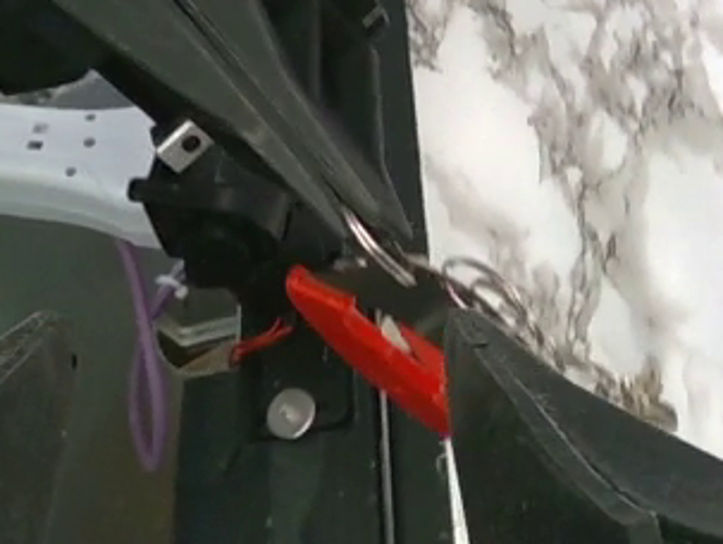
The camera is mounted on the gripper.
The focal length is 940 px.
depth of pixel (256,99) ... 21.0 centimetres.
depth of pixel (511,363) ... 11.7 centimetres.
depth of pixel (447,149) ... 58.8 centimetres.
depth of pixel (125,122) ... 47.6 centimetres.
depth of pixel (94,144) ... 47.2 centimetres.
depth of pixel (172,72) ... 21.1 centimetres.
